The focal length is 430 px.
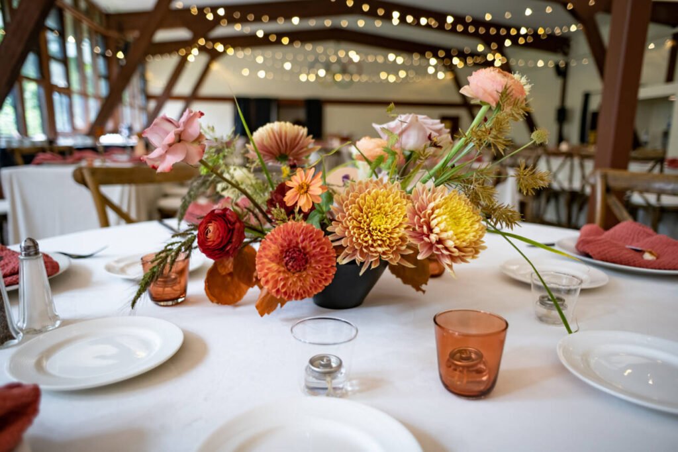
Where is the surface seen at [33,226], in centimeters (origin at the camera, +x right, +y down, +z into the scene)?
(-224, 0, 312)

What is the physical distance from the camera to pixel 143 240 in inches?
50.9

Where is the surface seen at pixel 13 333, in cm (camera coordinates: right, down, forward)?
(-49, 16, 64)

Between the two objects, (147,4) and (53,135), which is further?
(147,4)

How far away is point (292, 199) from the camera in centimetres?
64

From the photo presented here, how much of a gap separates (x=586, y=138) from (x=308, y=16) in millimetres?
6697

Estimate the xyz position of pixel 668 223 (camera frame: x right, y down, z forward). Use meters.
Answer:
(2.77, -0.02, 3.59)

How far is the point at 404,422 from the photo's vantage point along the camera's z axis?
0.48 metres

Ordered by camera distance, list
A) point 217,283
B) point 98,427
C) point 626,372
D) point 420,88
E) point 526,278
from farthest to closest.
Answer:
1. point 420,88
2. point 526,278
3. point 217,283
4. point 626,372
5. point 98,427

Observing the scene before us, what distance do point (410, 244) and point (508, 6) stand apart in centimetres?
813

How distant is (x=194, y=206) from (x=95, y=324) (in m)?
0.45

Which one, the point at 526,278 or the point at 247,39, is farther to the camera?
the point at 247,39

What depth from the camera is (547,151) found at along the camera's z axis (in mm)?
5020

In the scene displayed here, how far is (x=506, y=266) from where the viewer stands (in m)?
1.01

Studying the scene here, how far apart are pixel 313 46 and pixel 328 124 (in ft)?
7.83

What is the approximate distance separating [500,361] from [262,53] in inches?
515

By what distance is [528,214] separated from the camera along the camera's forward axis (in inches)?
176

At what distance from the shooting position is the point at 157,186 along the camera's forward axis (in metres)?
3.75

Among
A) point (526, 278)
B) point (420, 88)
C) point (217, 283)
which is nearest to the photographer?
point (217, 283)

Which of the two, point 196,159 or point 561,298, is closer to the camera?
point 196,159

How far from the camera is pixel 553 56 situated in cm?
1002

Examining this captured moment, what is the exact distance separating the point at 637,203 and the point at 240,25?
831cm

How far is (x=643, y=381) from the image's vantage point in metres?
0.54
